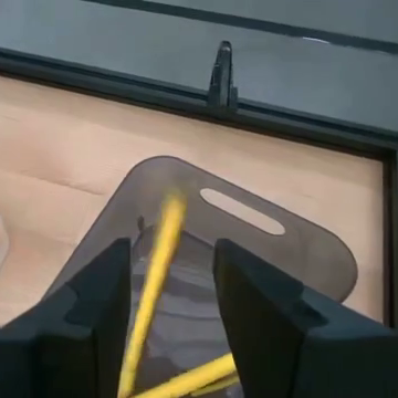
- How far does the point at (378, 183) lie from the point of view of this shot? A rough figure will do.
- around 0.36 m
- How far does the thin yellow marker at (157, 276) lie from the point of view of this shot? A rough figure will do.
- around 0.28 m
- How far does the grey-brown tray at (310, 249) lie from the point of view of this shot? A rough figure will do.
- around 0.25 m
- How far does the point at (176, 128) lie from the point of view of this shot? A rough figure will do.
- around 0.36 m
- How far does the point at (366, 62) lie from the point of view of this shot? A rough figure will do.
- around 1.65 m
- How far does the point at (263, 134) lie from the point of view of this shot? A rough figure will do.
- around 0.37 m
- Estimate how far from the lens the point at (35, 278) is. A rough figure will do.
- around 0.27 m
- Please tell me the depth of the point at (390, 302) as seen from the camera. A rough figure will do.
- around 0.30 m
